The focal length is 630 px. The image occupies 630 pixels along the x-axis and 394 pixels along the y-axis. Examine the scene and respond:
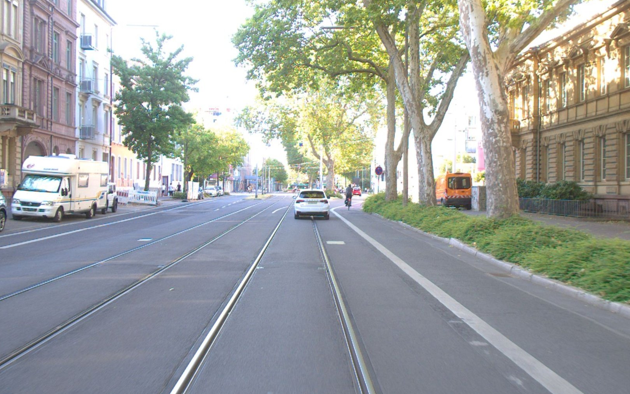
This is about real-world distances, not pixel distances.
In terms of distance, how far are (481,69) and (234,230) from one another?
31.4ft

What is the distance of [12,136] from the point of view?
3644 cm

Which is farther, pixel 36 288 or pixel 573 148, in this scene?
pixel 573 148

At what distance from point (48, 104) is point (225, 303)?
3819 centimetres

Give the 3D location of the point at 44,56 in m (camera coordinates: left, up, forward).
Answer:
(17.56, 8.66, 40.82)

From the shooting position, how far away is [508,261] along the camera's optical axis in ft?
42.7

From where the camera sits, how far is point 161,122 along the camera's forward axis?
52.0 metres

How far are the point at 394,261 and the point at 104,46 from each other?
4820cm

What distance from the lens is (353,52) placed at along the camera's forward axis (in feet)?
139

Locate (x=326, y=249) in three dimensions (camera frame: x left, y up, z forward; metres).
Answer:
(-0.29, -1.22, 15.39)

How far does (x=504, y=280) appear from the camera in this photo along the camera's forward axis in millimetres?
10939

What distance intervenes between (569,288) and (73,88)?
4411cm

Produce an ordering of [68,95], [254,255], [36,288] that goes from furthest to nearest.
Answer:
[68,95] → [254,255] → [36,288]

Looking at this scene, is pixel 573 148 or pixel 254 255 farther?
pixel 573 148

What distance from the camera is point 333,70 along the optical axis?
40776 millimetres

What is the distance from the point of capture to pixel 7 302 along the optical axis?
321 inches

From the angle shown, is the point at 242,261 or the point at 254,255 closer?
the point at 242,261

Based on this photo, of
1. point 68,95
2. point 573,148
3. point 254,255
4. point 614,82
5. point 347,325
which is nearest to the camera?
point 347,325

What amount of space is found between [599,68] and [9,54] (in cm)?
3261

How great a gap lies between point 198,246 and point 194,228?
697 centimetres

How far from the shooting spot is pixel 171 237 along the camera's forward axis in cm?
1856

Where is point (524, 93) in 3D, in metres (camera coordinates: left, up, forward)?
(-14.79, 6.96, 44.40)

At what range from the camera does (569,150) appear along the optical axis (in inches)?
1478
